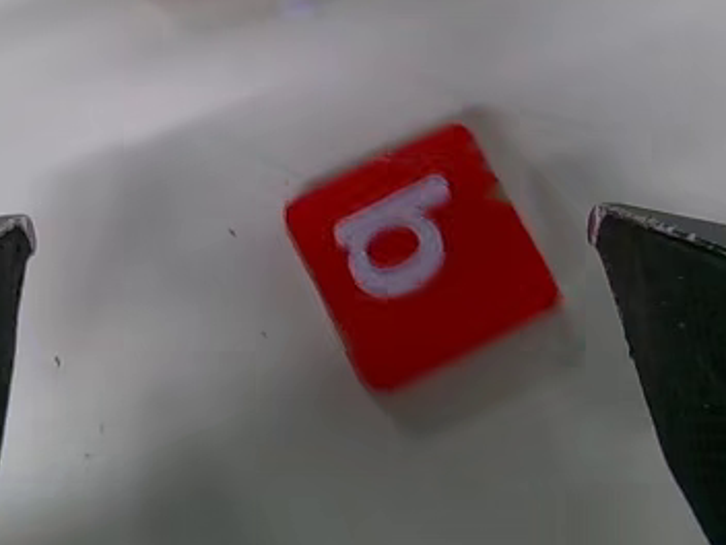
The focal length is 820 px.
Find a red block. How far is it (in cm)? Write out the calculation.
Position in the image: (427, 267)
Edges: (372, 161), (467, 351)
Span in pixels = √((467 − 372)² + (351 − 161)²) = 212 px
Real span ≈ 3.1 cm
Distance = focal length × real span / span in pixels = 820 × 3.1 / 212 = 12.0 cm
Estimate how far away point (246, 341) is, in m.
0.135
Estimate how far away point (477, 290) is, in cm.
11.7
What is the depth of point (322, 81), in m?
0.147
